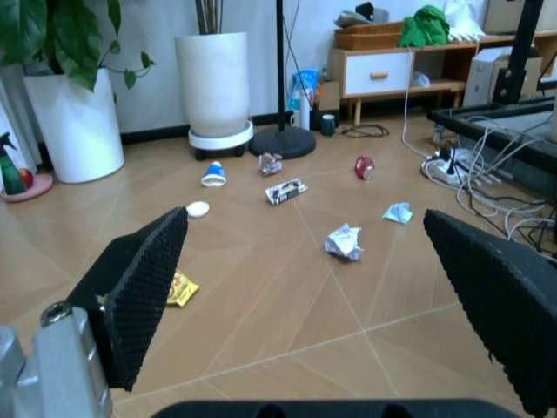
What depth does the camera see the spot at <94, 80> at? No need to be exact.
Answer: Roughly 1.3 metres
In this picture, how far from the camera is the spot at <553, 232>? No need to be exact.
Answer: Roughly 0.9 metres
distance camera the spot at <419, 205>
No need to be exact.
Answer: Roughly 1.2 metres
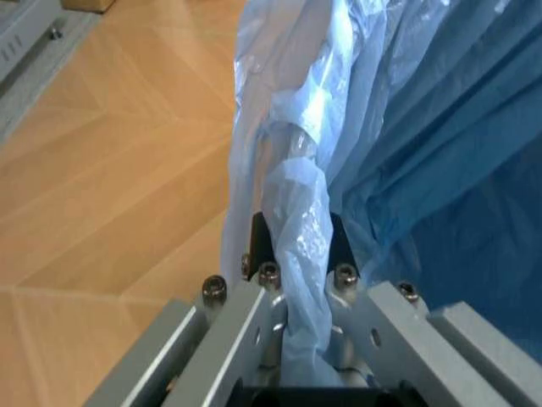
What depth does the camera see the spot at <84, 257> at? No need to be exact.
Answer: Roughly 0.5 metres
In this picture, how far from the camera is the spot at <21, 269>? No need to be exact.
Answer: Roughly 0.5 metres
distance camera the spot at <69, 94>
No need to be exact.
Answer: Roughly 0.8 metres
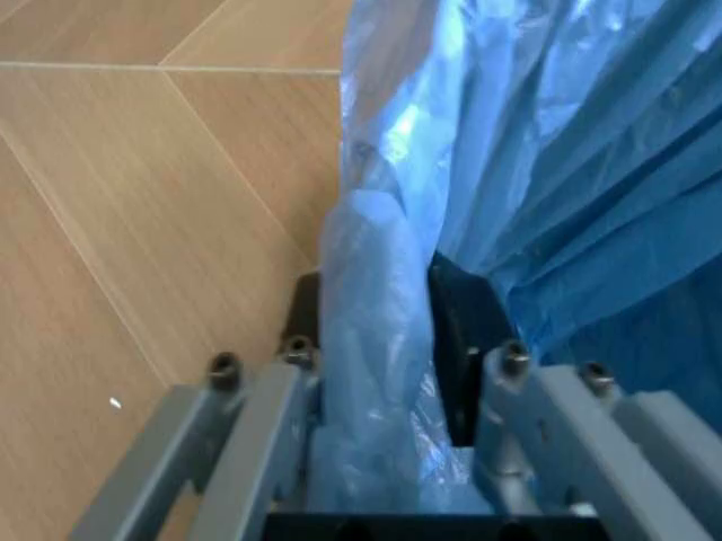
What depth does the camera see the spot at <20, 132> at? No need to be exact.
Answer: Roughly 0.3 metres
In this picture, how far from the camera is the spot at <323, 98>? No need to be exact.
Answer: Roughly 0.4 metres
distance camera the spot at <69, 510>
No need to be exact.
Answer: Roughly 0.3 metres
